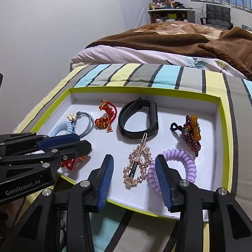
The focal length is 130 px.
Question: what's the real distance the point at <120, 187> to the rose-gold rhinestone clip at <137, 164>
A. 3.4 cm
B. 14.6 cm
C. 7.0 cm
Answer: A

Question: How far from the point at <59, 122> is the point at <168, 191>?
A. 15.5 cm
B. 23.3 cm
Answer: B

Question: Along the viewing direction, how far away is the point at <178, 148>?
A. 21.3 cm
B. 46.4 cm
C. 31.4 cm
D. 14.4 cm
Answer: D

Question: Let me check the distance from the point at <172, 160> to the point at <46, 41>.
A. 137.6 cm
B. 69.0 cm
C. 274.5 cm
Answer: A

Question: Estimate the camera's range to the rose-gold rhinestone clip at <137, 164>.
A. 14.3 cm
B. 7.1 cm
C. 28.9 cm
Answer: A

Question: Work out how far the point at <120, 187> is from the camera's viewpoint.
A. 3.0 cm
B. 1.4 cm
C. 6.3 cm
D. 13.1 cm
Answer: D

